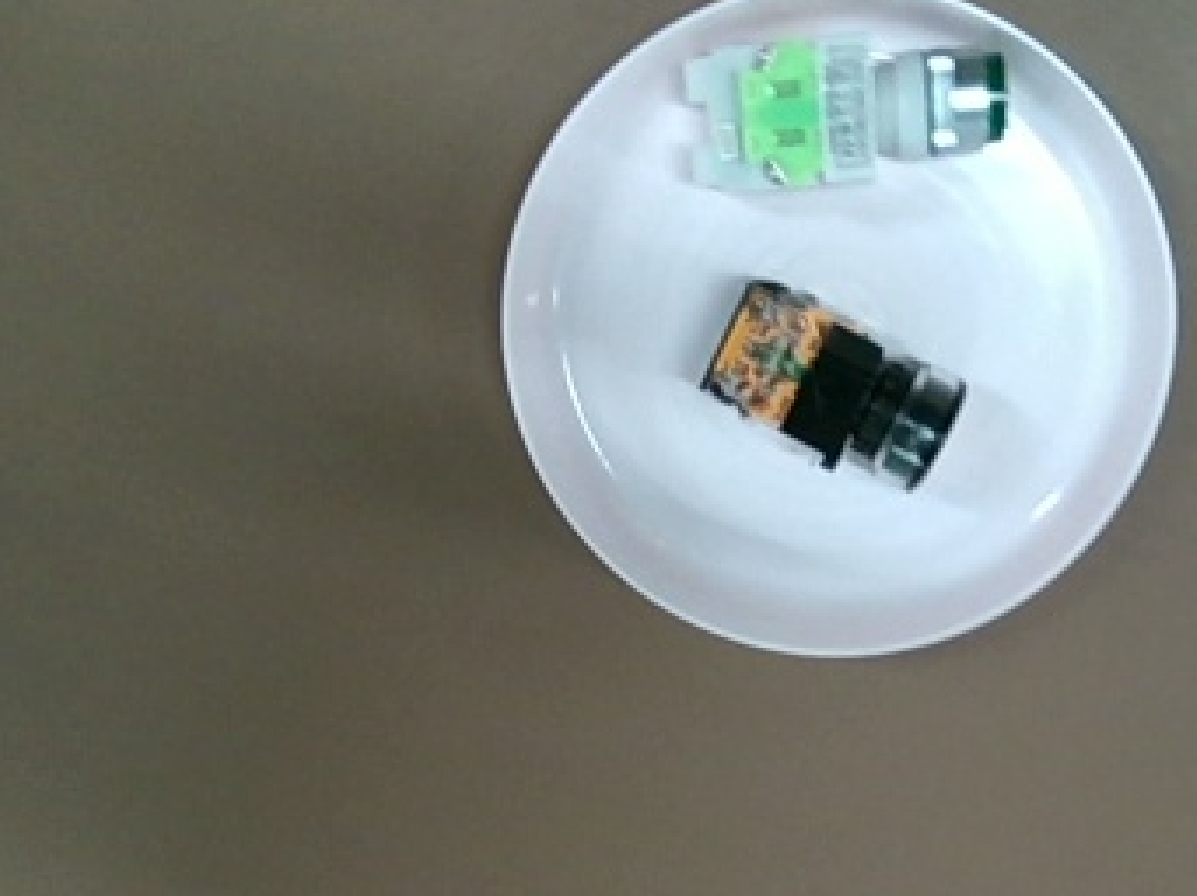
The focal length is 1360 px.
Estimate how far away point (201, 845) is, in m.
0.450
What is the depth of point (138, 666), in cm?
43.3
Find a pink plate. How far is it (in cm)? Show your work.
Location: (1065, 477)
Opposite edges: (502, 318), (1177, 318)
Size in the image = 1177 - 502 = 675 px
Physical size ≈ 18.6 cm
Depth = focal length × physical size / size in the image = 1360 × 18.6 / 675 = 37.5 cm
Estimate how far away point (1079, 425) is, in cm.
38.4
